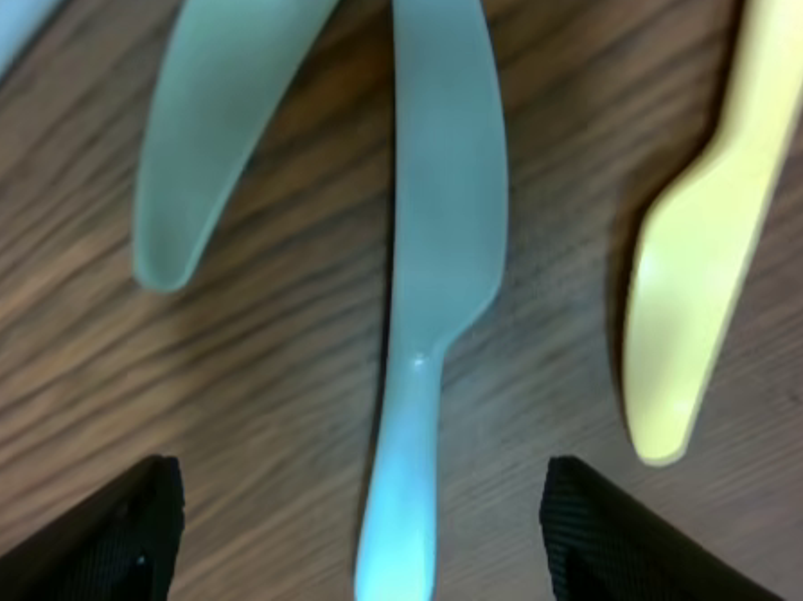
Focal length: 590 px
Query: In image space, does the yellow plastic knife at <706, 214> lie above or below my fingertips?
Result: above
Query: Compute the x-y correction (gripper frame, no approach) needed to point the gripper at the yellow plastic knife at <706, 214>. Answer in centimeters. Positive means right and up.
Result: (+6.9, +3.5)
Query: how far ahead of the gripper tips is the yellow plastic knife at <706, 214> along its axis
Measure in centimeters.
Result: 3.6
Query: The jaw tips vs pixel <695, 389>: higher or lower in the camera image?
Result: lower
